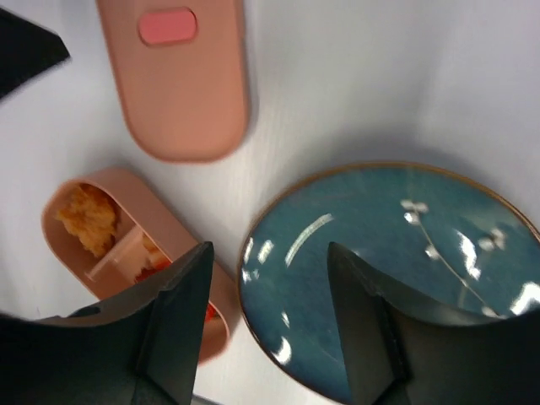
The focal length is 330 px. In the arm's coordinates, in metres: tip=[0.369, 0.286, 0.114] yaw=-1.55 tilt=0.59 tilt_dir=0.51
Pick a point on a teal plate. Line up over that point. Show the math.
Teal plate: at (424, 224)
Going straight down, the gripper lands at: (305, 196)
Error right in the image ≈ 0.077 m
Error up in the image ≈ -0.017 m
Image right, in the arm's axes = (cos(yaw), sin(yaw)) = (cos(-1.55), sin(-1.55)) = (0.021, -1.000)
Image up, in the arm's axes = (-sin(yaw), cos(yaw)) = (1.000, 0.021)
Move = error right × image right + error up × image up = 0.077 × (0.021, -1.000) + (-0.017) × (1.000, 0.021) = (-0.015, -0.077) m
New position = tip + move = (0.369, 0.286) + (-0.015, -0.077) = (0.354, 0.209) m
Length of the move = √((-0.015)² + (-0.077)²) = 0.078 m
Lined up to begin with (within 0.02 m)? 0.078 ≥ 0.02, so no
